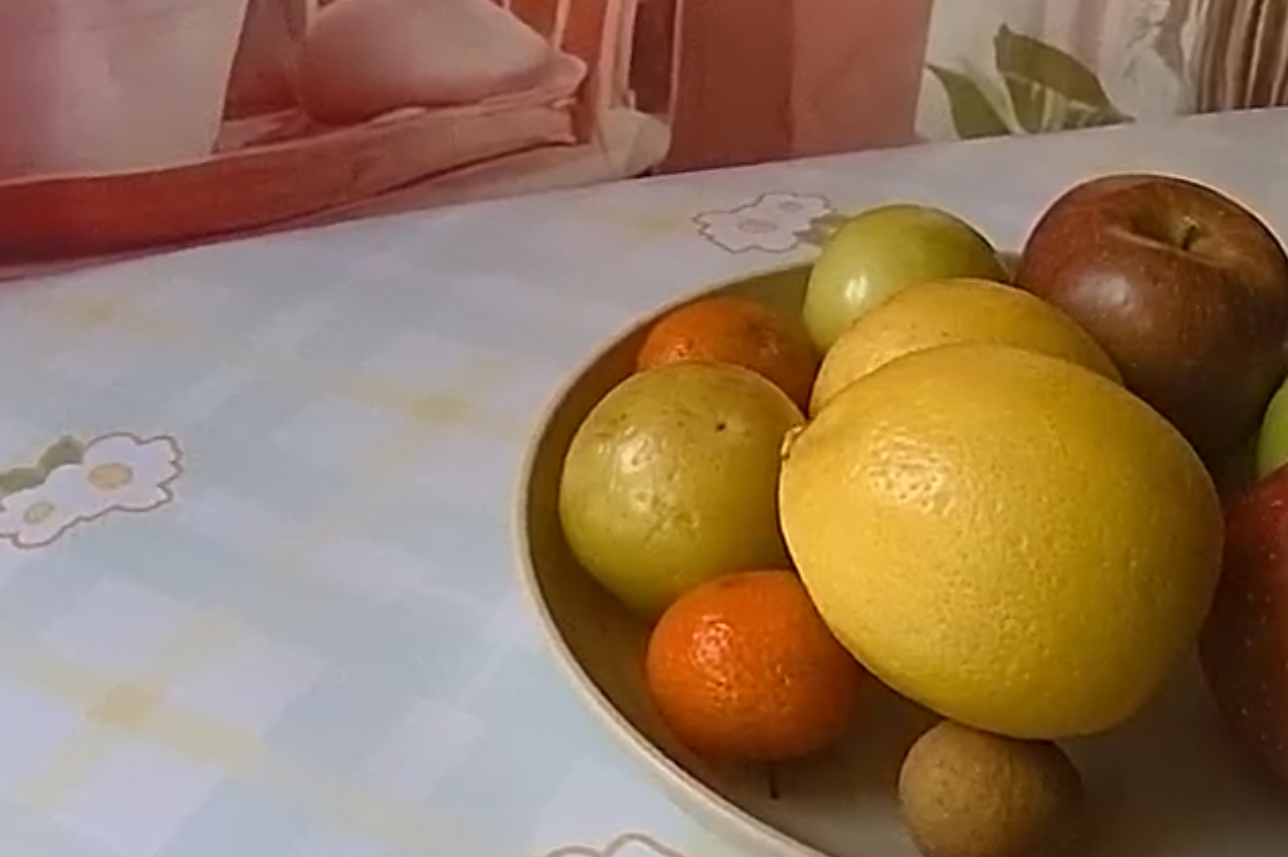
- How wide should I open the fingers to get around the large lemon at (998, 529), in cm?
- 6.0 centimeters
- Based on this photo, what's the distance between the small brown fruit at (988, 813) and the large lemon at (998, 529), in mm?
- ~46 millimeters
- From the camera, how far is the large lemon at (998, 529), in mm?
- Somewhere near 198 millimeters.
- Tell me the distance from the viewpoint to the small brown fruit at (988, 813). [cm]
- I'd estimate 22.1 centimeters.
